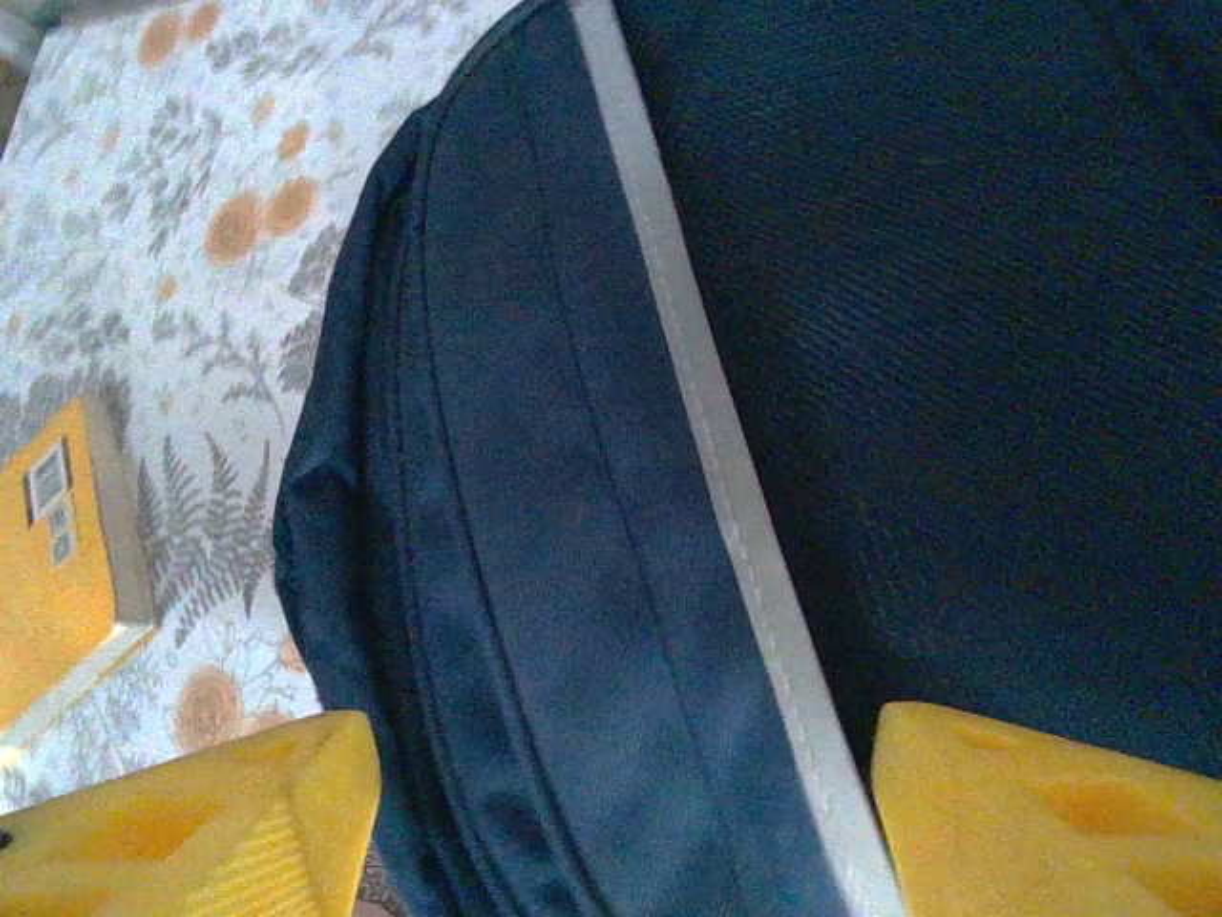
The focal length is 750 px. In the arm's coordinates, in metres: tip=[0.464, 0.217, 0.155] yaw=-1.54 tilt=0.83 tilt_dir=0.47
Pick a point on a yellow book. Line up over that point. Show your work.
Yellow book: at (73, 572)
Going straight down, the gripper lands at: (729, 722)
Error right in the picture ≈ -0.339 m
Error up in the picture ≈ 0.060 m
Picture right, in the arm's axes = (cos(yaw), sin(yaw)) = (cos(-1.54), sin(-1.54)) = (0.031, -1.000)
Picture up, in the arm's axes = (-sin(yaw), cos(yaw)) = (1.000, 0.031)
Move = error right × picture right + error up × picture up = -0.339 × (0.031, -1.000) + 0.060 × (1.000, 0.031) = (0.049, 0.341) m
Target = tip + move = (0.464, 0.217) + (0.049, 0.341) = (0.513, 0.558) m
Length of the move = √(0.049² + 0.341²) = 0.345 m
Lined up before moving (within 0.02 m)? 0.345 ≥ 0.02, so no
